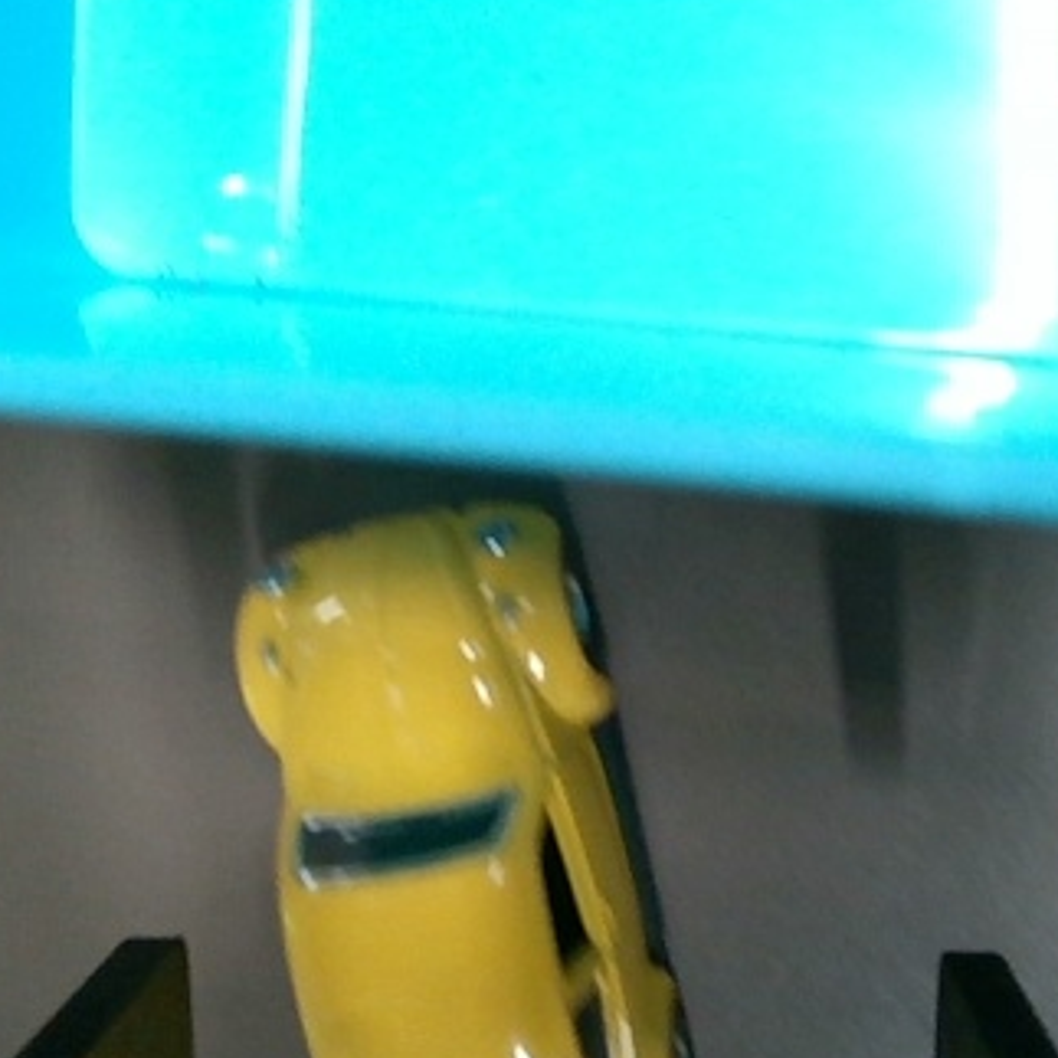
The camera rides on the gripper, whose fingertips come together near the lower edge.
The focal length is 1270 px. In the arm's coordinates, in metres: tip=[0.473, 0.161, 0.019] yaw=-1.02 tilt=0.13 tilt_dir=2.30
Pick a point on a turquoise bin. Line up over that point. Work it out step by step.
Turquoise bin: pixel (899, 394)
Where the gripper would land: (566, 1021)
Offset right in the picture ≈ 0.043 m
Offset up in the picture ≈ 0.079 m
Picture right, in the arm's axes = (cos(yaw), sin(yaw)) = (cos(-1.02), sin(-1.02)) = (0.523, -0.852)
Picture up, in the arm's axes = (-sin(yaw), cos(yaw)) = (0.852, 0.523)
Move = offset right · picture right + offset up · picture up = 0.043 · (0.523, -0.852) + 0.079 · (0.852, 0.523) = (0.090, 0.005) m
New position = tip + move = (0.473, 0.161) + (0.090, 0.005) = (0.563, 0.166) m
Length of the move = √(0.090² + 0.005²) = 0.090 m
Lined up to begin with (within 0.02 m)? 0.090 ≥ 0.02, so no
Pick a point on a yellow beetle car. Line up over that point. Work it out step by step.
Yellow beetle car: pixel (466, 859)
Where the gripper would land: (566, 1021)
Offset right in the picture ≈ -0.012 m
Offset up in the picture ≈ 0.023 m
Picture right, in the arm's axes = (cos(yaw), sin(yaw)) = (cos(-1.02), sin(-1.02)) = (0.523, -0.852)
Picture up, in the arm's axes = (-sin(yaw), cos(yaw)) = (0.852, 0.523)
Move = offset right · picture right + offset up · picture up = -0.012 · (0.523, -0.852) + 0.023 · (0.852, 0.523) = (0.013, 0.022) m
New position = tip + move = (0.473, 0.161) + (0.013, 0.022) = (0.486, 0.183) m
Length of the move = √(0.013² + 0.022²) = 0.026 m
Lined up to begin with (within 0.02 m)? 0.026 ≥ 0.02, so no
